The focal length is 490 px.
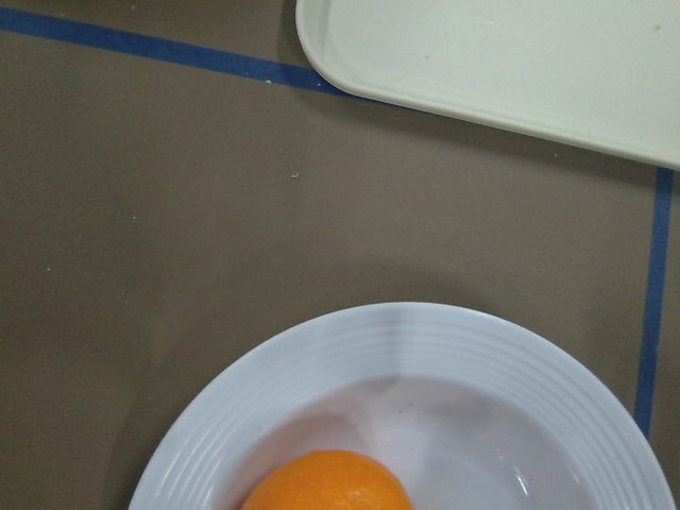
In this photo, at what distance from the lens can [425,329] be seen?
197 mm

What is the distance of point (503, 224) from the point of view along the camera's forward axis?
241mm

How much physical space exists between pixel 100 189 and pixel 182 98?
0.178ft

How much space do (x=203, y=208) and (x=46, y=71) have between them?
0.09 m

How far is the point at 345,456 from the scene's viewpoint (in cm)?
20.3

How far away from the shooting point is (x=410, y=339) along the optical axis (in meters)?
0.20

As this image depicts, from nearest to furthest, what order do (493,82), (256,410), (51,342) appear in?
(256,410)
(51,342)
(493,82)

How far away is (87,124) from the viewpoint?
0.707 ft

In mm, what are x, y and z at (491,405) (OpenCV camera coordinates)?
(64, 62, 207)

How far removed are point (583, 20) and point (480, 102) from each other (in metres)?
0.07

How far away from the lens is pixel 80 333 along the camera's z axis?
211 millimetres

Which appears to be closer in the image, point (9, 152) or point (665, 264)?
point (9, 152)

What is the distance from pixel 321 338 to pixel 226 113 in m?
0.11

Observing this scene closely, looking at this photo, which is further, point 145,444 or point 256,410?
point 145,444

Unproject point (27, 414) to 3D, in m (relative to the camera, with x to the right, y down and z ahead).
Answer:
(-0.131, 0.066, 0.205)

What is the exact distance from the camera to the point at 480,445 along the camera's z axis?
8.57 inches

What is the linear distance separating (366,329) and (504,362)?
0.06 m

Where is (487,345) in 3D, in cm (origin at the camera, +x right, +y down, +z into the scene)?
(6.0, 3.6, 20.1)

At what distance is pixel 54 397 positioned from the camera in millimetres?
207

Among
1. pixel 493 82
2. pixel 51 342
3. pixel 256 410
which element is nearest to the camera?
pixel 256 410

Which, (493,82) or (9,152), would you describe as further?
(493,82)

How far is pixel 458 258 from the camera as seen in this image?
0.777 feet

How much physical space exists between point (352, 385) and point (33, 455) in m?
0.14
